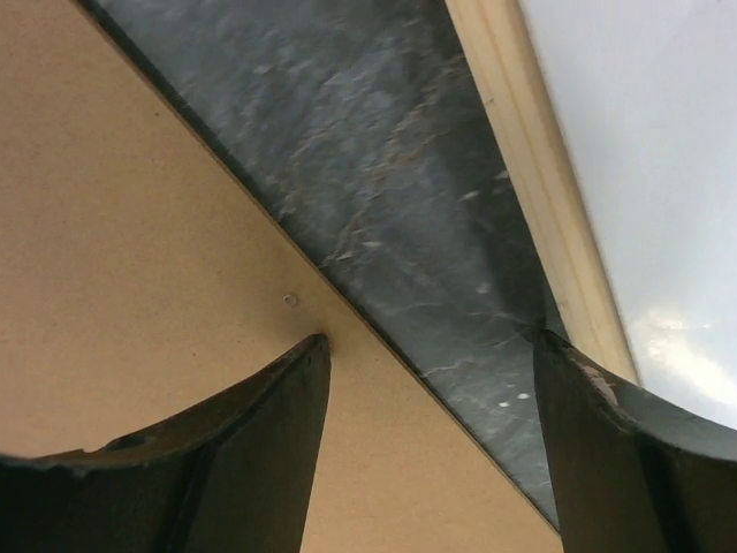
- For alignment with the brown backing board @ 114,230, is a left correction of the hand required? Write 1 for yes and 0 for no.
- 1
